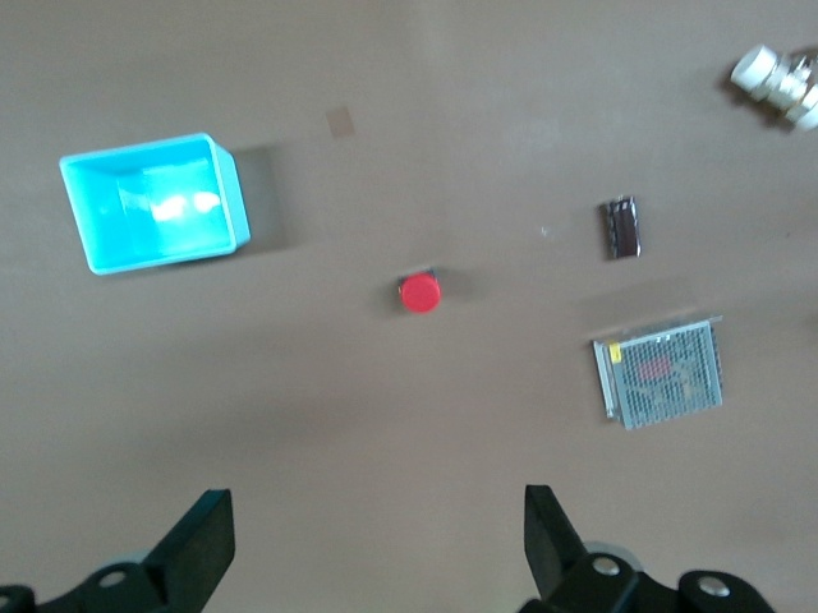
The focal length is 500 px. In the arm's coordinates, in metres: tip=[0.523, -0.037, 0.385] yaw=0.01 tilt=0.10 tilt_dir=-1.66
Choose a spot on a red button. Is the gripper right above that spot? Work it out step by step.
Red button: at (421, 293)
Where the gripper would land: (407, 300)
Error right in the image ≈ 0.015 m
Error up in the image ≈ 0.019 m
Image right, in the arm's axes = (cos(yaw), sin(yaw)) = (cos(0.01), sin(0.01)) = (1.000, 0.010)
Image up, in the arm's axes = (-sin(yaw), cos(yaw)) = (-0.010, 1.000)
Move = error right × image right + error up × image up = 0.015 × (1.000, 0.010) + 0.019 × (-0.010, 1.000) = (0.015, 0.019) m
Goal = tip + move = (0.523, -0.037) + (0.015, 0.019) = (0.538, -0.018) m
Distance to move = √(0.015² + 0.019²) = 0.024 m
Lined up (within 0.02 m)? 0.024 ≥ 0.02, so no
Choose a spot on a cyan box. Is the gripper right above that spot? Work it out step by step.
Cyan box: at (238, 215)
Where the gripper would land: (407, 300)
Error right in the image ≈ -0.170 m
Error up in the image ≈ 0.098 m
Image right, in the arm's axes = (cos(yaw), sin(yaw)) = (cos(0.01), sin(0.01)) = (1.000, 0.010)
Image up, in the arm's axes = (-sin(yaw), cos(yaw)) = (-0.010, 1.000)
Move = error right × image right + error up × image up = -0.170 × (1.000, 0.010) + 0.098 × (-0.010, 1.000) = (-0.171, 0.096) m
Goal = tip + move = (0.523, -0.037) + (-0.171, 0.096) = (0.352, 0.059) m
Distance to move = √((-0.171)² + 0.096²) = 0.196 m
Lined up (within 0.02 m)? 0.196 ≥ 0.02, so no
